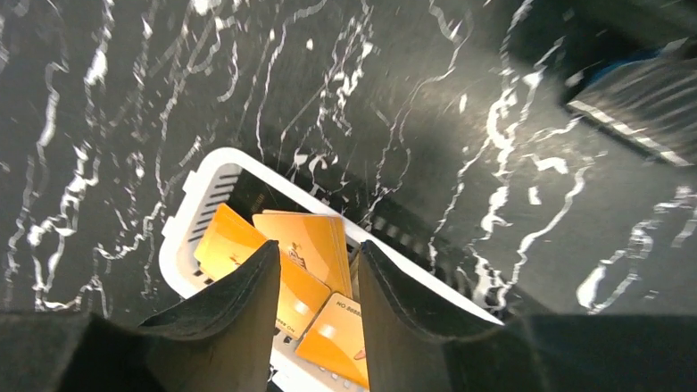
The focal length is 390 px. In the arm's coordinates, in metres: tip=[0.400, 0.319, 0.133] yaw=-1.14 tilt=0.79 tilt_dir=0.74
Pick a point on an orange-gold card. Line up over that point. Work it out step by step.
Orange-gold card: at (310, 234)
Spot straight below the gripper: (366, 205)
Gap right in the picture ≈ -0.026 m
Gap up in the picture ≈ -0.012 m
Picture right, in the arm's axes = (cos(yaw), sin(yaw)) = (cos(-1.14), sin(-1.14)) = (0.418, -0.909)
Picture up, in the arm's axes = (-sin(yaw), cos(yaw)) = (0.909, 0.418)
Move = gap right × picture right + gap up × picture up = -0.026 × (0.418, -0.909) + (-0.012) × (0.909, 0.418) = (-0.022, 0.019) m
Goal = tip + move = (0.400, 0.319) + (-0.022, 0.019) = (0.378, 0.338) m
Length of the move = √((-0.022)² + 0.019²) = 0.029 m
Lined up before moving (within 0.02 m)? 0.029 ≥ 0.02, so no
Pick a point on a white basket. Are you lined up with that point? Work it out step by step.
White basket: at (307, 380)
Spot straight below the gripper: (366, 205)
Gap right in the picture ≈ -0.030 m
Gap up in the picture ≈ -0.107 m
Picture right, in the arm's axes = (cos(yaw), sin(yaw)) = (cos(-1.14), sin(-1.14)) = (0.418, -0.909)
Picture up, in the arm's axes = (-sin(yaw), cos(yaw)) = (0.909, 0.418)
Move = gap right × picture right + gap up × picture up = -0.030 × (0.418, -0.909) + (-0.107) × (0.909, 0.418) = (-0.110, -0.017) m
Goal = tip + move = (0.400, 0.319) + (-0.110, -0.017) = (0.290, 0.302) m
Length of the move = √((-0.110)² + (-0.017)²) = 0.111 m
Lined up (within 0.02 m)? 0.111 ≥ 0.02, so no
